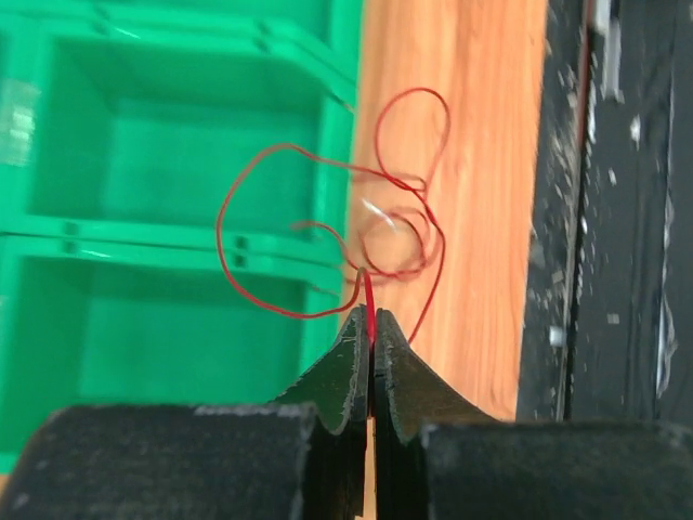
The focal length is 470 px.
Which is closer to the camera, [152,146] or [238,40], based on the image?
[238,40]

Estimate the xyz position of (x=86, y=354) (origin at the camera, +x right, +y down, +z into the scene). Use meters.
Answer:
(-0.174, 0.063, 0.322)

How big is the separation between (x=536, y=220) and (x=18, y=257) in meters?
0.330

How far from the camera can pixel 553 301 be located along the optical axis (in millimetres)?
338

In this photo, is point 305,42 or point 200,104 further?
point 200,104

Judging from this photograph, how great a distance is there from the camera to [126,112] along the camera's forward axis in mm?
337

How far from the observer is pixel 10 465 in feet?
0.792

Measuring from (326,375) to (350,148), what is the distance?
0.236m

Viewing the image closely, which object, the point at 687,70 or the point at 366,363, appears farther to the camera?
the point at 687,70

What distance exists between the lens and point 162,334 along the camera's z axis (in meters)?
0.324

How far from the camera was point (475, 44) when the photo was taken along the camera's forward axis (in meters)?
0.350

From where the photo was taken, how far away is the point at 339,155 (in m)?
0.301

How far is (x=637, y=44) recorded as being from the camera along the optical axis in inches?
13.68

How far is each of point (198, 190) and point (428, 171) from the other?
0.164m

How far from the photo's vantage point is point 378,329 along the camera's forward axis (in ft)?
0.398

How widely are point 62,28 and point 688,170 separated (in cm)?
42.3

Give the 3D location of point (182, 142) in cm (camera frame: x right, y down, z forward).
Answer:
(-11.5, -8.3, 33.7)
